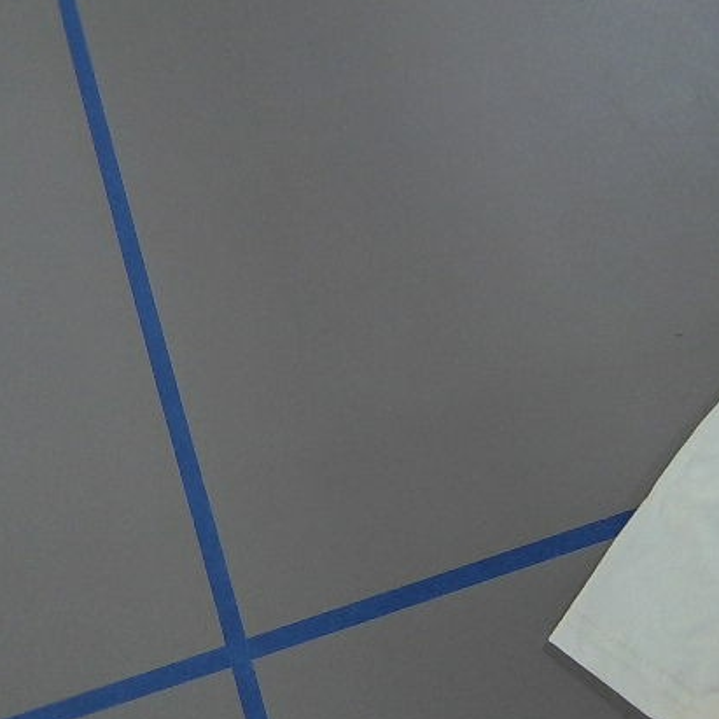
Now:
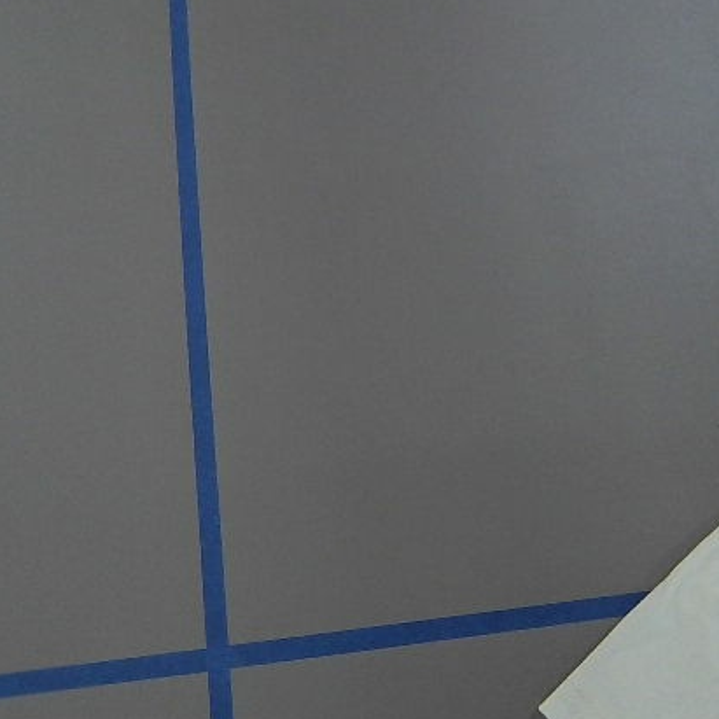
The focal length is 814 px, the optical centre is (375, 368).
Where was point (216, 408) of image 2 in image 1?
[189, 418]
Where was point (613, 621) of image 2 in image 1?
[605, 545]
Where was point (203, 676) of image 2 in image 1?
[228, 671]
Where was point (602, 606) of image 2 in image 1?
[593, 531]
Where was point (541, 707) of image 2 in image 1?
[551, 638]
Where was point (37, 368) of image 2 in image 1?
[12, 414]
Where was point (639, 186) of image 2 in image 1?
[560, 113]
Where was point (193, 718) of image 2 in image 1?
[226, 712]
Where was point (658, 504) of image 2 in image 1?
[631, 423]
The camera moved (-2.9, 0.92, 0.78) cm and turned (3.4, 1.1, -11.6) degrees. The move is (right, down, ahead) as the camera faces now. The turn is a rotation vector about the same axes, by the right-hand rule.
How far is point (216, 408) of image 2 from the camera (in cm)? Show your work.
Match in image 1: (189, 418)
Lens distortion: small
With the camera's turn undone = (189, 418) rotated by (-3.4, -1.1, 11.6) degrees = (161, 426)
Parallax in x = 161 − 216 = -55 px
Pixels from centre = 161 − 375 = -214 px
Depth = (focal length × move right − pixels from centre × move ahead) ÷ parallax = (814 × (-2.9) − (-214) × 0.78) ÷ (-55) = (-2360.6 − (-166.92)) ÷ (-55) = -2193.68 ÷ (-55) = 39.9 cm
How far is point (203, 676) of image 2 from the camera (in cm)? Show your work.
Match in image 1: (228, 671)
Lens distortion: small
With the camera's turn undone = (228, 671) rotated by (-3.4, -1.1, 11.6) degrees = (144, 690)
Parallax in x = 144 − 203 = -59 px
Pixels from centre = 144 − 375 = -231 px
Depth = (focal length × move right − pixels from centre × move ahead) ÷ parallax = (814 × (-2.9) − (-231) × 0.78) ÷ (-59) = (-2360.6 − (-180.18)) ÷ (-59) = -2180.42 ÷ (-59) = 37.0 cm
